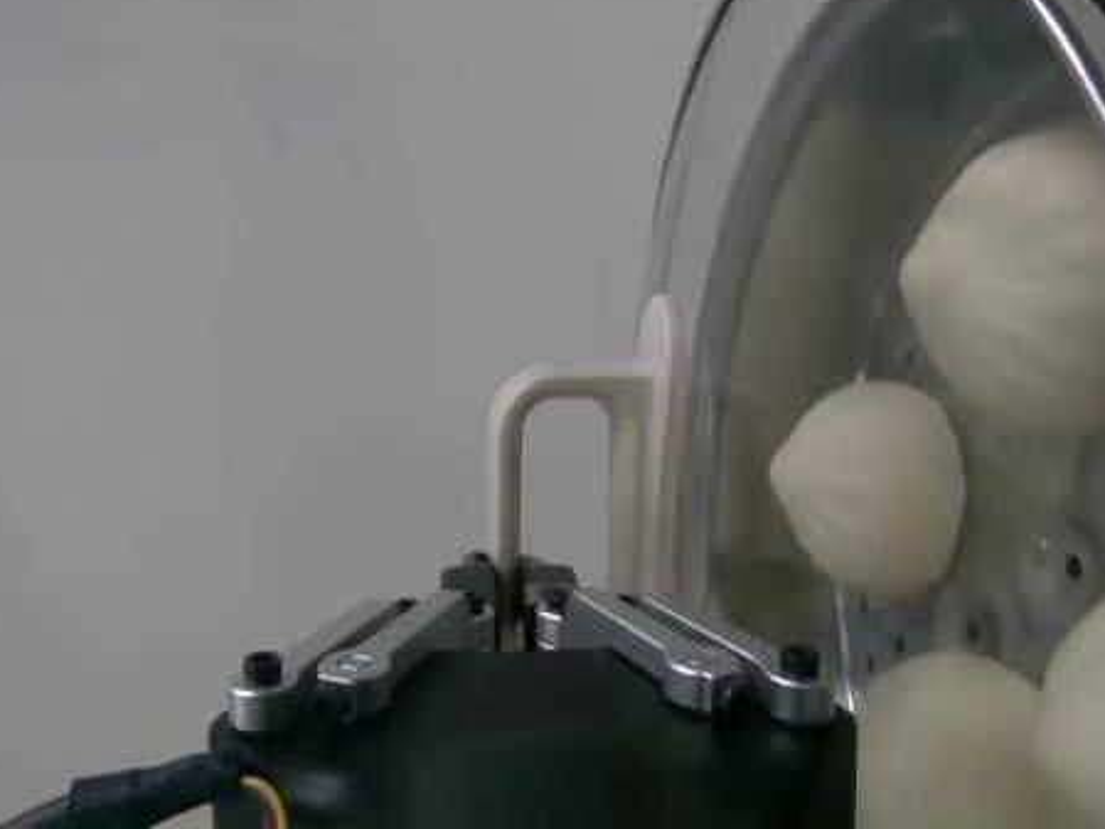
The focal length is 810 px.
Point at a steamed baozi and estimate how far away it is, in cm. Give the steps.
Position in the image: (867, 468)
Opposite edges: (829, 395), (924, 584)
Size in pixels = √((924 - 829)² + (584 - 395)²) = 212 px
Actual size ≈ 7.2 cm
Distance = focal length · actual size / size in pixels = 810 · 7.2 / 212 = 27.5 cm
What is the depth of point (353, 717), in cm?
15.1
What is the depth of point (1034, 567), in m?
0.236
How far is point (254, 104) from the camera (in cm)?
51.2
